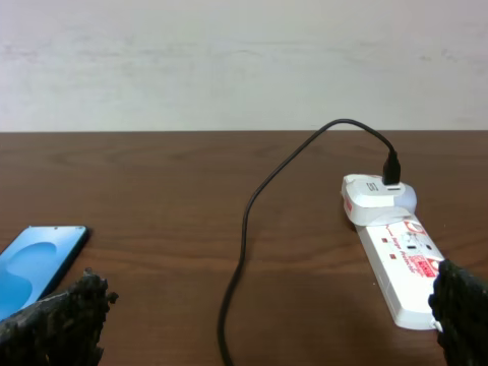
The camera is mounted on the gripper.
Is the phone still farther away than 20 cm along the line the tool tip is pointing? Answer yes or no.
no
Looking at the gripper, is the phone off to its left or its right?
left
